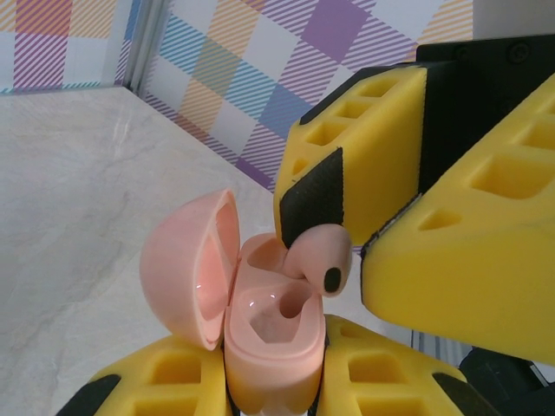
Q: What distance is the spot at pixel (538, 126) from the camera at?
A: 6.3 cm
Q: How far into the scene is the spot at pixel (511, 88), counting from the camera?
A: 10.1 cm
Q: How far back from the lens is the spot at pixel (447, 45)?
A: 11.2 cm
